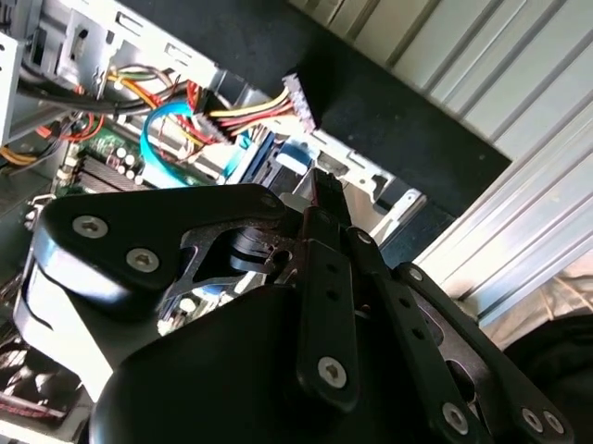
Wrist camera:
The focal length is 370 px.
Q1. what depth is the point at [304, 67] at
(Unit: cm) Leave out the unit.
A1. 14.8

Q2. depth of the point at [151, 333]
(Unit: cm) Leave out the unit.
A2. 7.5

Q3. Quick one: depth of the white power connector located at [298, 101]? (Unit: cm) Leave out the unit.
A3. 13.9

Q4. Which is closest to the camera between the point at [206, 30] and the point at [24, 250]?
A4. point at [206, 30]

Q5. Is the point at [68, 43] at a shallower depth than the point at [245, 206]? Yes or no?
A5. No

